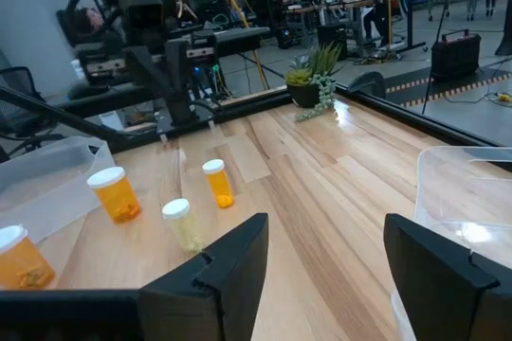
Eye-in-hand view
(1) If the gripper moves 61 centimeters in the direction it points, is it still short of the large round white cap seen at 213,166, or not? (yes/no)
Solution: No
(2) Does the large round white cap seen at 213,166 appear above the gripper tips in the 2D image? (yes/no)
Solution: Yes
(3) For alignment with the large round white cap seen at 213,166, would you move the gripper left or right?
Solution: Left
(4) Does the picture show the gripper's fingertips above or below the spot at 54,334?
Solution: Above
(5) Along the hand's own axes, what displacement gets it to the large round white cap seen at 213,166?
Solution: Left: 11.9 centimeters; down: 6.9 centimeters; forward: 26.0 centimeters
